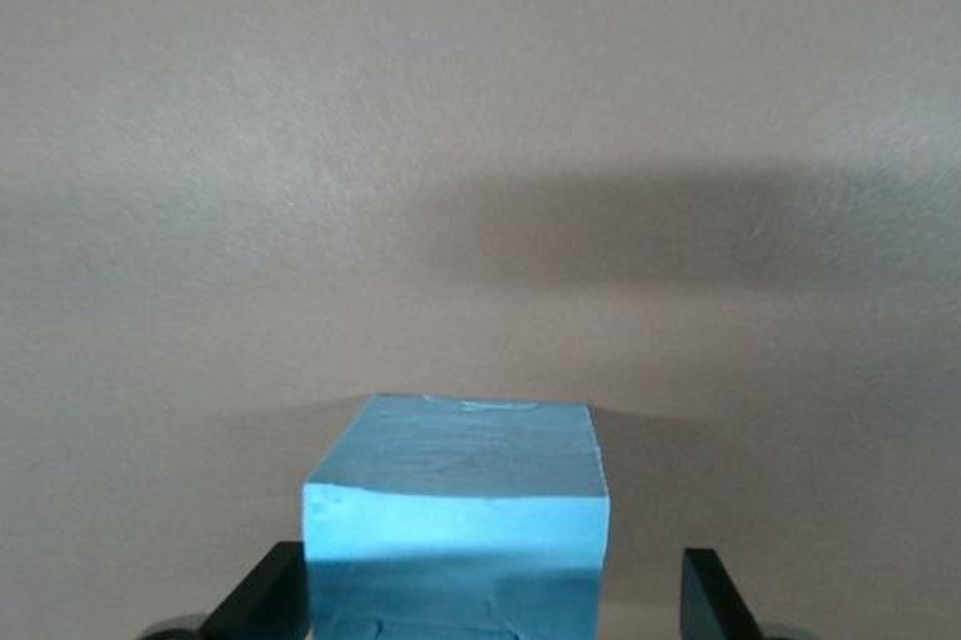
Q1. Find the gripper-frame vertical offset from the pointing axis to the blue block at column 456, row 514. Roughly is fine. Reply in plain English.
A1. Roughly 0.03 metres up.

